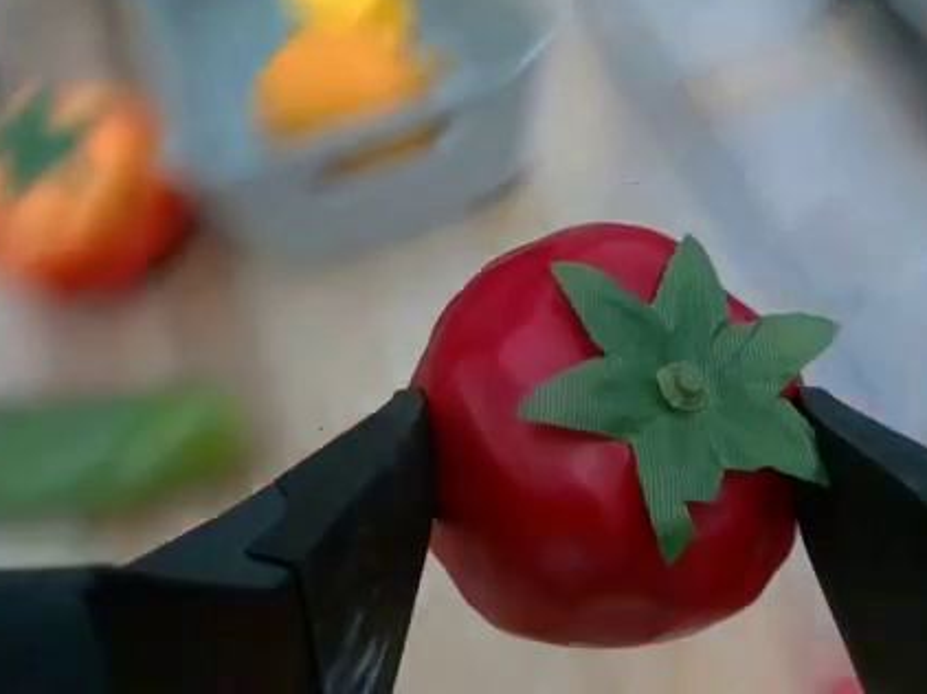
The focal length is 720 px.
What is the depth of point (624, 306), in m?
0.096
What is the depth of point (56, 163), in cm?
25.3
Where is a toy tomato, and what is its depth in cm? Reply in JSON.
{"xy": [605, 378], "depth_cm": 9.0}
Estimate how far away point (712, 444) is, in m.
0.090
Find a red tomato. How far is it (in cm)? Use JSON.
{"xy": [545, 539], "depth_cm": 8.8}
